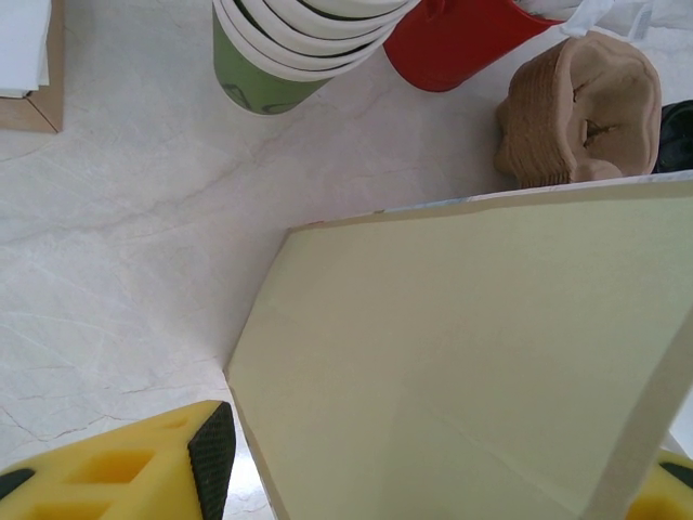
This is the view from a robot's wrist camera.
> Is the claim 'the box at (37, 113) is not on the right side of the photo' correct?
Yes.
> Which side of the image has the box at (37, 113) in it, right or left?
Left.
